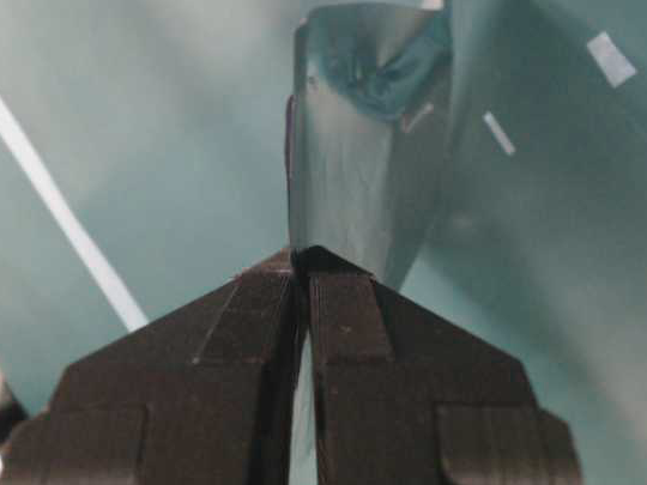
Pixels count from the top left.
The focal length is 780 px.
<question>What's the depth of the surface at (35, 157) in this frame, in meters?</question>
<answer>0.414 meters</answer>
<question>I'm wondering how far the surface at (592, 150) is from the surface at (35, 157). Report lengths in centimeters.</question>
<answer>28.3 centimeters</answer>
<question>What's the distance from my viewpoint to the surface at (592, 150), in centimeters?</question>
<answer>28.7 centimeters</answer>
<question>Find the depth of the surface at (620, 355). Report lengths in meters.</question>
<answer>0.302 meters</answer>
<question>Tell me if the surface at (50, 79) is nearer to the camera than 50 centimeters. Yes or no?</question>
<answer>yes</answer>
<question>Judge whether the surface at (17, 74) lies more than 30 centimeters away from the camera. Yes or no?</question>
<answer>yes</answer>
